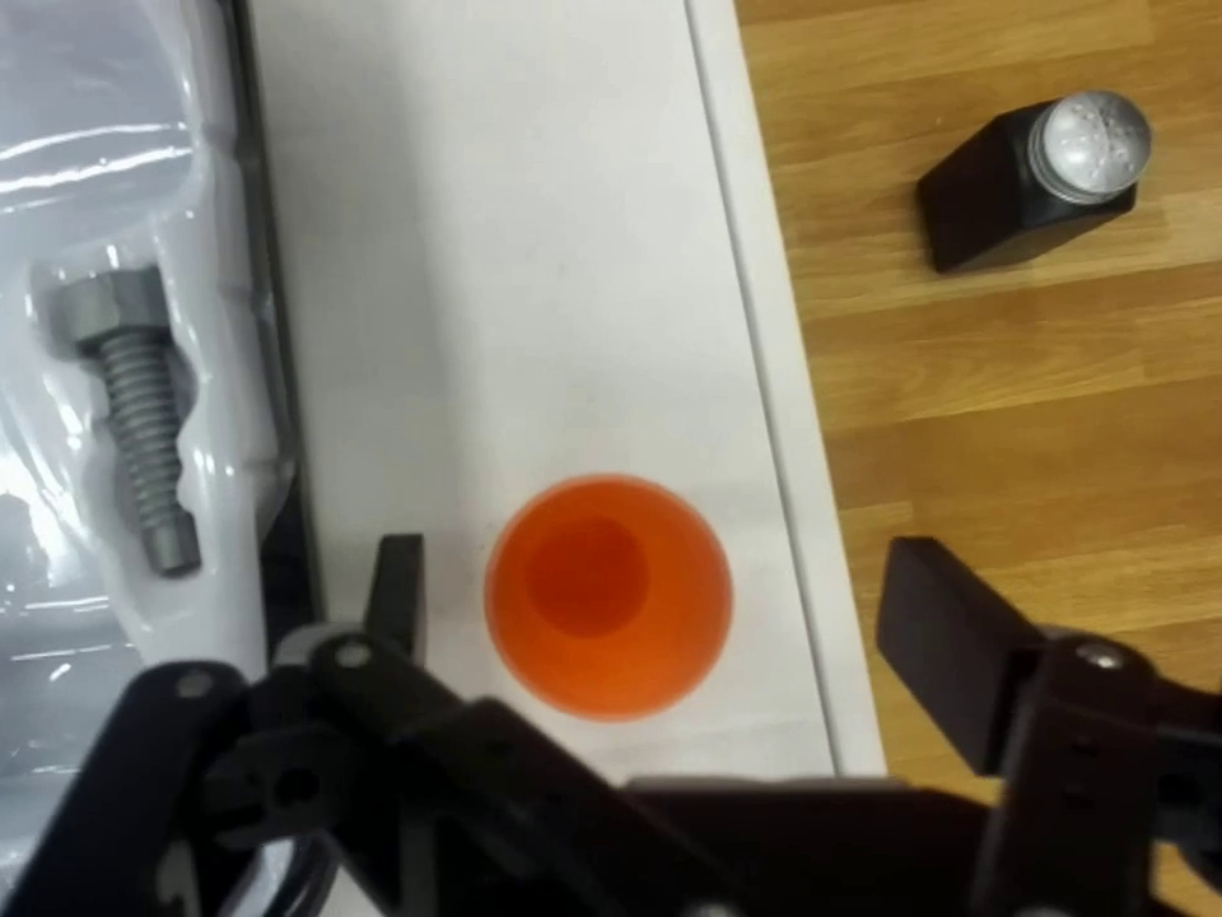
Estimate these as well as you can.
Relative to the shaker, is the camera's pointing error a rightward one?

No.

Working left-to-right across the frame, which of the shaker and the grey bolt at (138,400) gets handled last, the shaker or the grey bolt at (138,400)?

The shaker.

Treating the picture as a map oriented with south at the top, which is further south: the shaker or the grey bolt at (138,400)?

The shaker.

